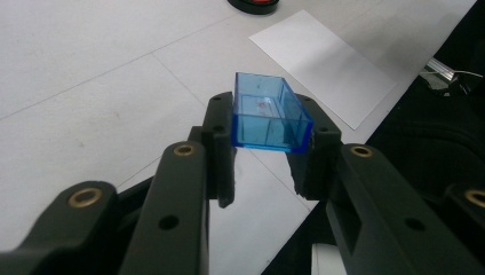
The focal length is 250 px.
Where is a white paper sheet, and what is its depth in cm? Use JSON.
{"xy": [335, 72], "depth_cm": 27.3}
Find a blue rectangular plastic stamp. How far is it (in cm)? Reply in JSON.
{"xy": [271, 119], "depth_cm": 9.2}
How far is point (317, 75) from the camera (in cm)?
26.5
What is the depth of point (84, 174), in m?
0.166
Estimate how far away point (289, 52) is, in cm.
27.4
